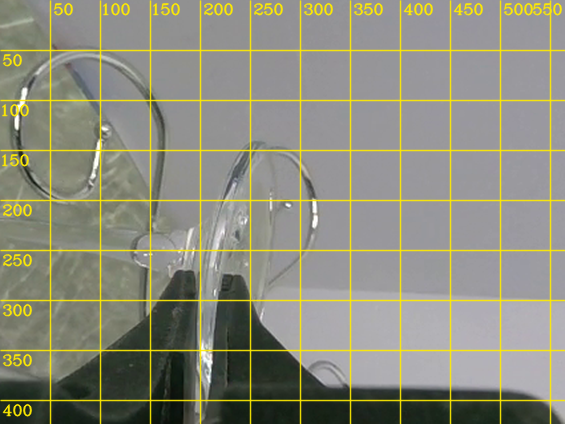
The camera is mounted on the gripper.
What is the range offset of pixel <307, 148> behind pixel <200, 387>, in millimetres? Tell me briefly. 450 millimetres.
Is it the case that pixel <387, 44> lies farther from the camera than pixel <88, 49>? no
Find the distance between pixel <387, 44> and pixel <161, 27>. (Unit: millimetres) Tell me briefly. ~197 millimetres
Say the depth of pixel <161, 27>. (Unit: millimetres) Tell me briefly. Looks like 495 millimetres.
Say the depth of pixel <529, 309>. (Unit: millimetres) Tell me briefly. Around 543 millimetres.
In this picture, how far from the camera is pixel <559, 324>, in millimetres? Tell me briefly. 521 millimetres, roughly.
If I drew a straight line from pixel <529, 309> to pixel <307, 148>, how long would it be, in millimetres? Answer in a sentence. It's about 249 millimetres.
